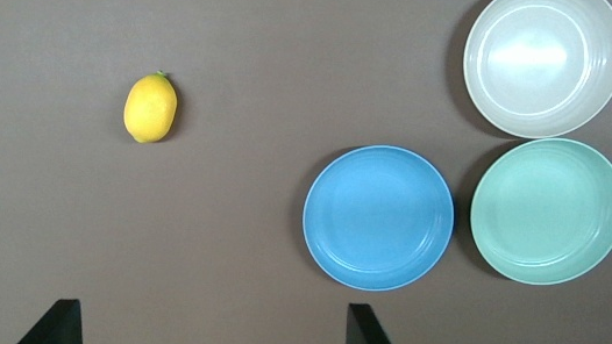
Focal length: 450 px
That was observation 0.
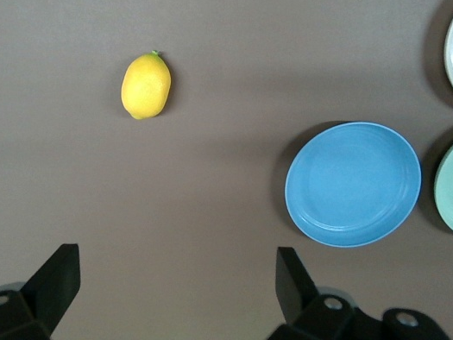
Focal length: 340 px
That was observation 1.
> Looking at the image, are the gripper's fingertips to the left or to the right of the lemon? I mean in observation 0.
right
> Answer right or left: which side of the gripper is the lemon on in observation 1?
left
